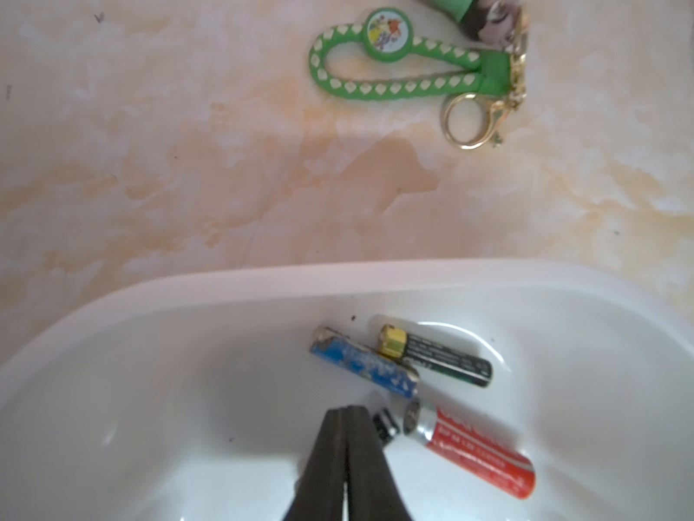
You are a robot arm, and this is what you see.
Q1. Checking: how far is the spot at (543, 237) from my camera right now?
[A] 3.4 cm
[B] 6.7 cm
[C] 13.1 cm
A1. C

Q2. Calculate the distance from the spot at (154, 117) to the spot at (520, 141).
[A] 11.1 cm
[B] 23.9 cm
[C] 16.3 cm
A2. C

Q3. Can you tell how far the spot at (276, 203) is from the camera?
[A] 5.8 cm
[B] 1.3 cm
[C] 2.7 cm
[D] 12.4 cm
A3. D

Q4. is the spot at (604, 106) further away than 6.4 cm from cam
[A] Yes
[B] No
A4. A

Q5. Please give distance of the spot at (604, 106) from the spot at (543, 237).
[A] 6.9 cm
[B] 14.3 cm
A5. A

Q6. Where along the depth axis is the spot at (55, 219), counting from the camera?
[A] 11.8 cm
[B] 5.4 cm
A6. A

